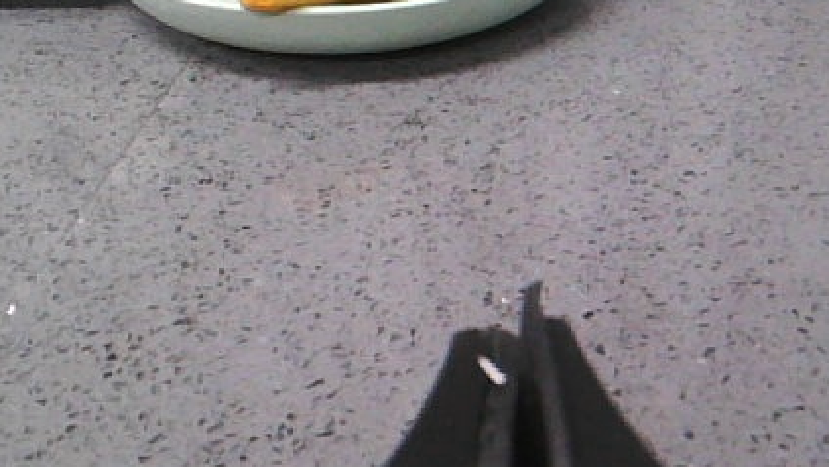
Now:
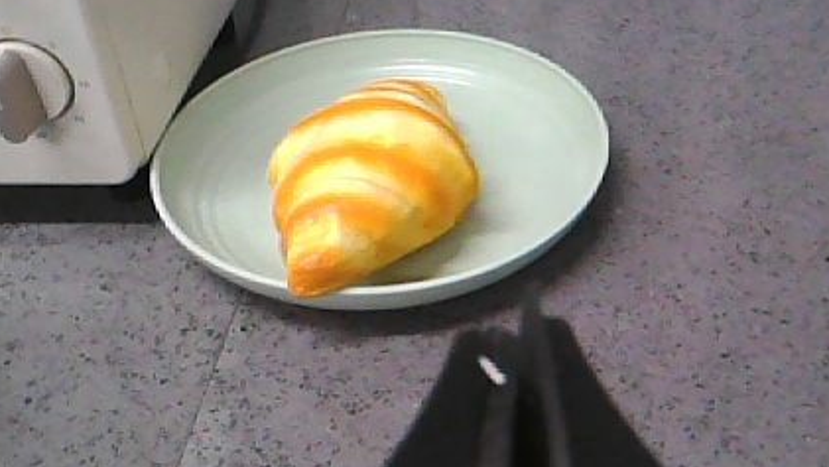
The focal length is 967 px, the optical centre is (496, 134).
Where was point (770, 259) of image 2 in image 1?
[786, 23]
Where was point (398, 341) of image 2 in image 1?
[367, 87]
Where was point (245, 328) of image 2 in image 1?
[194, 79]
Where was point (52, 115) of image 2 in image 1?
out of view
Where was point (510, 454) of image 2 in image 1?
on the gripper
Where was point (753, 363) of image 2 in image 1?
[768, 95]
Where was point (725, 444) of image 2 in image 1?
[739, 154]
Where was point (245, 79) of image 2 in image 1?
out of view
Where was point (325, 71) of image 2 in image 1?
out of view
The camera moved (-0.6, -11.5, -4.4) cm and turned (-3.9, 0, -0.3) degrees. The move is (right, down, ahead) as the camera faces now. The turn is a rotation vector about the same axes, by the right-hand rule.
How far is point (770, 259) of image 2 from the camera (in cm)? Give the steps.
In image 1: (786, 23)
Lens distortion: small
With the camera's turn undone = (786, 23) rotated by (3.9, 0, 0.3) degrees = (790, -43)
Shift in y = -43 − 259 = -302 px
Pixels from centre = -43 − 134 = -177 px
Depth = (focal length × move down − pixels from centre × move ahead) / shift = (967 × (-11.5) − (-177) × (-4.4)) / (-302) = (-11120.5 − 778.8) / (-302) = -11899.3 / (-302) = 39.4 cm
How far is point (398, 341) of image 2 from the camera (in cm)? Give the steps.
In image 1: (367, 87)
Lens distortion: small
With the camera's turn undone = (367, 87) rotated by (3.9, 0, 0.3) degrees = (367, 20)
Shift in y = 20 − 341 = -321 px
Pixels from centre = 20 − 134 = -114 px
Depth = (focal length × move down − pixels from centre × move ahead) / shift = (967 × (-11.5) − (-114) × (-4.4)) / (-321) = (-11120.5 − 501.6) / (-321) = -11622.1 / (-321) = 36.2 cm
